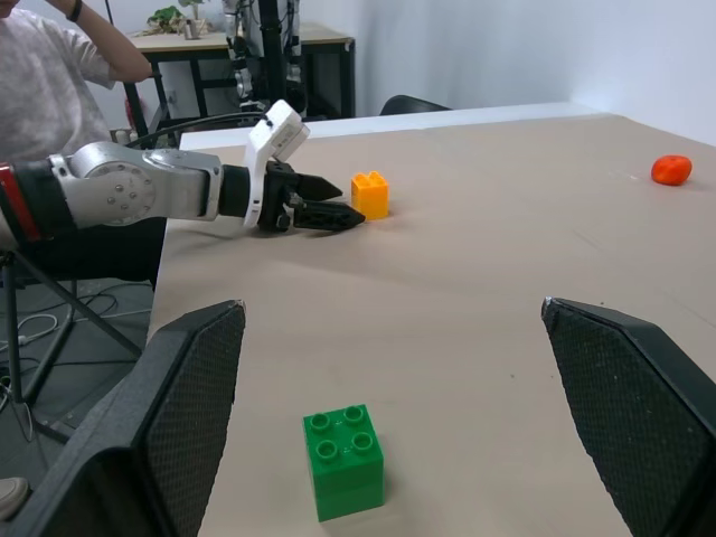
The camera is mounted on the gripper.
Depth of the spot at pixel (66, 118) minus depth of the spot at pixel (379, 181)? No need to be exact.
52 centimeters
What's the range from the camera to the spot at pixel (131, 156)? No need to be exact.
35 centimeters
Depth estimate for the spot at pixel (116, 217), please. No need to be exact.
35 centimeters
State how much farther from the camera the spot at pixel (339, 354) is than the spot at pixel (327, 491). No need to be exact.
10 centimeters
Judge whether the spot at pixel (321, 482) lies more than 10 centimeters away from the camera.
yes
distance from the spot at pixel (131, 156) to the spot at pixel (327, 491)? No need to be exact.
30 centimeters
